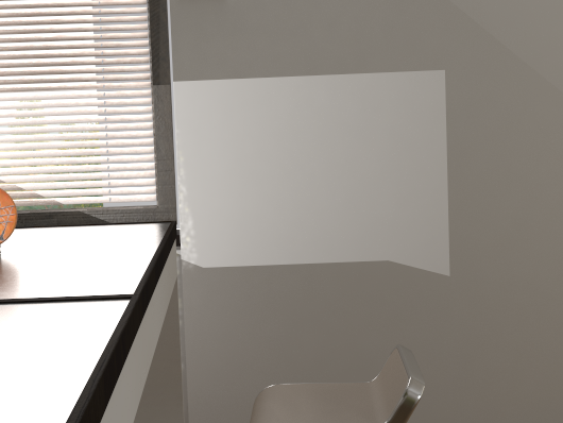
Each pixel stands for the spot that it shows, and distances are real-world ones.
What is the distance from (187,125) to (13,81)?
0.84 m

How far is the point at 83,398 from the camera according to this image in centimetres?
116

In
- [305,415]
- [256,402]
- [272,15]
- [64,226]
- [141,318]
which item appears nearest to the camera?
[141,318]

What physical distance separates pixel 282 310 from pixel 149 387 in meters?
0.76

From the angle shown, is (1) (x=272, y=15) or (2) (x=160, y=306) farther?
(1) (x=272, y=15)

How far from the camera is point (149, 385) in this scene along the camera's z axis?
3348 millimetres

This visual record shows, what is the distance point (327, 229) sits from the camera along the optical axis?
3884mm

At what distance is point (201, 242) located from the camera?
385 cm

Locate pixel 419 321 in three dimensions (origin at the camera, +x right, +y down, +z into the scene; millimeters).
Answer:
(574, 460, 3944)

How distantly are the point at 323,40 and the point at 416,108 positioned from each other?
0.47m

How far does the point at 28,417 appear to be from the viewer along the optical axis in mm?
1096

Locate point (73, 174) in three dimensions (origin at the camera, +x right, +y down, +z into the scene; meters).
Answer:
(-0.91, -0.16, 4.11)

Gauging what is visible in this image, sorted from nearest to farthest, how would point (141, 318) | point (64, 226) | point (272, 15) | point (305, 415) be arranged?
point (141, 318), point (305, 415), point (64, 226), point (272, 15)

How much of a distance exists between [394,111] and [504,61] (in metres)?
0.48

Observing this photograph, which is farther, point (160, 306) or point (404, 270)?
point (404, 270)

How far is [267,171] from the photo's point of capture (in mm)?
3846

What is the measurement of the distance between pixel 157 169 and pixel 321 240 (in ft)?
2.59

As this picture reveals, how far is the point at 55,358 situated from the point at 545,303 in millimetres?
2967

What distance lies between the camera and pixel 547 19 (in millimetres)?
3861

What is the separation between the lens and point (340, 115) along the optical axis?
3.84 m

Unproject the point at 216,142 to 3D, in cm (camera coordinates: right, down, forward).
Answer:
(-27, -28, 382)

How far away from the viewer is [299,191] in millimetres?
3862
